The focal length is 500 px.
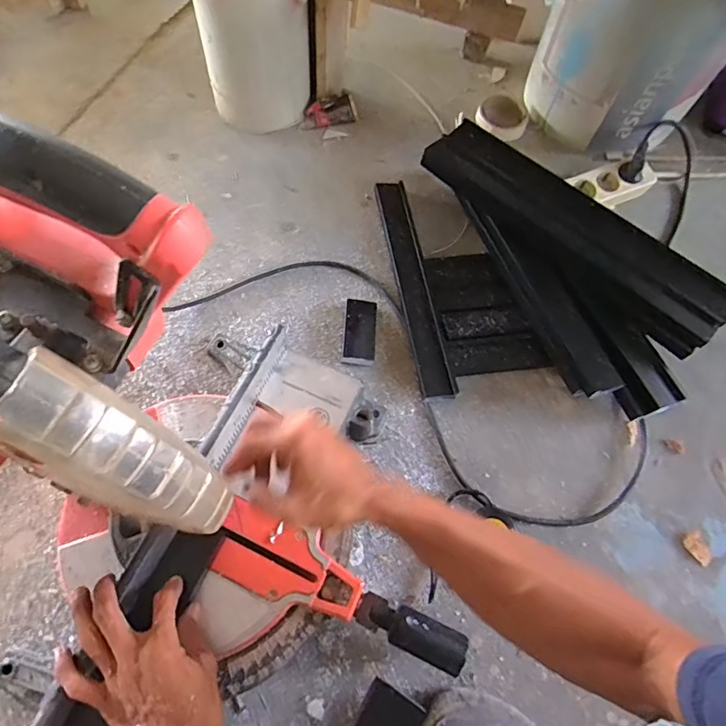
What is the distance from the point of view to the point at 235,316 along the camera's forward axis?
70.4 cm

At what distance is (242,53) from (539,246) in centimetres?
52.3

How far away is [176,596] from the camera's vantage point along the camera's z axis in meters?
0.44

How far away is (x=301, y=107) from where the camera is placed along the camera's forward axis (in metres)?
0.85

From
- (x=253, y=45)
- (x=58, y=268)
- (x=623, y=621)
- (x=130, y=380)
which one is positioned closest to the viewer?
(x=58, y=268)

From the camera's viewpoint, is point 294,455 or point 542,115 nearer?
point 294,455

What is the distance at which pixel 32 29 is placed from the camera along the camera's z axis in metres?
0.89

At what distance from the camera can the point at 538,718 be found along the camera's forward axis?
1.741 ft

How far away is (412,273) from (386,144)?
26.6 centimetres

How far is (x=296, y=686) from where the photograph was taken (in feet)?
1.71

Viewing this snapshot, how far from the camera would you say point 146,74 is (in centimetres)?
89.3

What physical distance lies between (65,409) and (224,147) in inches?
29.41

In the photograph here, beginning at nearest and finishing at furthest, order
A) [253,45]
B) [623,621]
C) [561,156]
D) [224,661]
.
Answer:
[623,621]
[224,661]
[253,45]
[561,156]

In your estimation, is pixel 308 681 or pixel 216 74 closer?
pixel 308 681

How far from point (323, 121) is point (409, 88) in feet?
0.60

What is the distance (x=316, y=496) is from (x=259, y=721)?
0.29m

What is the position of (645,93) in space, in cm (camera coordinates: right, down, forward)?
(42.1, -40.6, 77.7)

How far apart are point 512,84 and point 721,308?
55.9cm

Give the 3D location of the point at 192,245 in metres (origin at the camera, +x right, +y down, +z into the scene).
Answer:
(-0.081, -0.056, 0.231)

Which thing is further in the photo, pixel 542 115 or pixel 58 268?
pixel 542 115

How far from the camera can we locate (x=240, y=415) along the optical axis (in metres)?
0.54

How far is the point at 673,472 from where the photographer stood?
0.65 m

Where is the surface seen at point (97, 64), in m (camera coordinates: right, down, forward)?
(-0.493, -0.552, 0.884)
